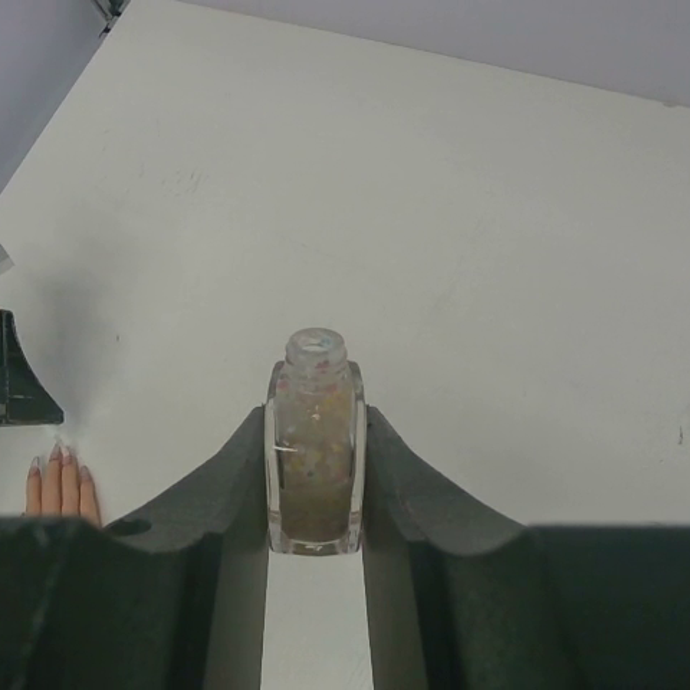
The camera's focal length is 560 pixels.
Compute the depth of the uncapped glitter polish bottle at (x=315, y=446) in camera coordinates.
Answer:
Roughly 0.113 metres.
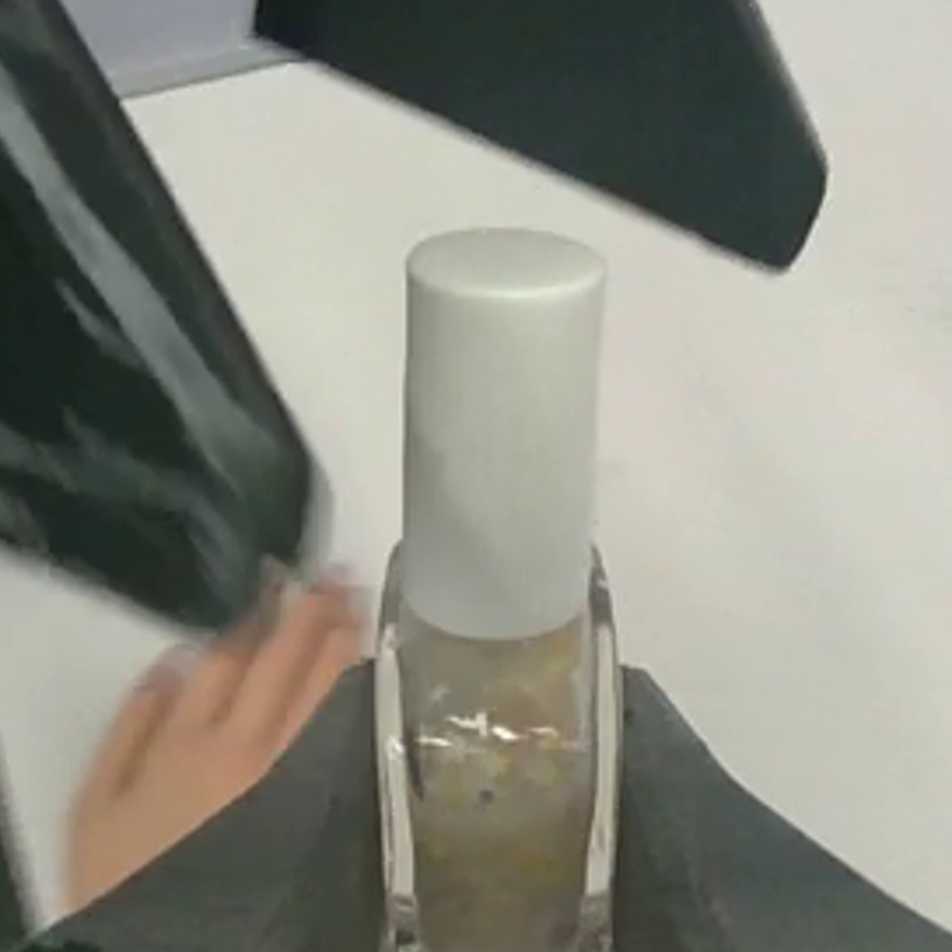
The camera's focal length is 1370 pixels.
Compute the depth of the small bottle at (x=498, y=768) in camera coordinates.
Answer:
Roughly 0.111 metres.
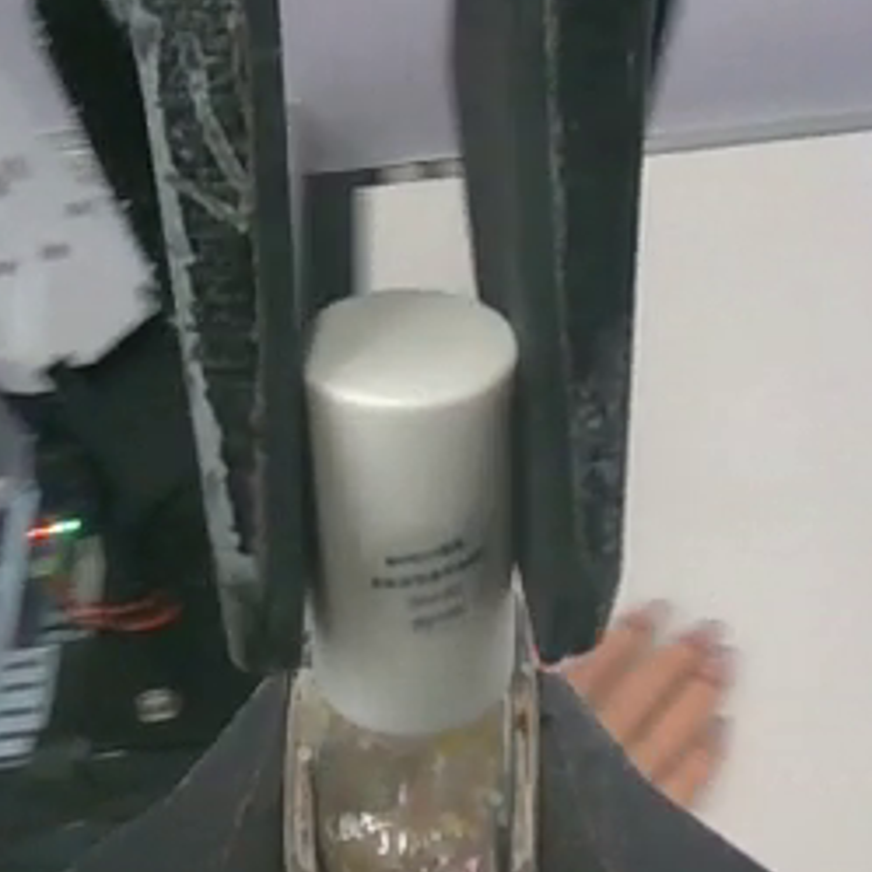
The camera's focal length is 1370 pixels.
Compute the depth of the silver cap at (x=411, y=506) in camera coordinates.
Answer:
Roughly 0.090 metres.
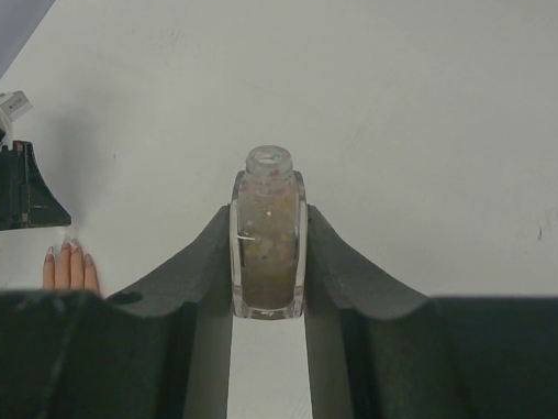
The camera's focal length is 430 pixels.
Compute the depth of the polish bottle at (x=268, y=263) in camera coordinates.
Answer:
Roughly 0.114 metres.
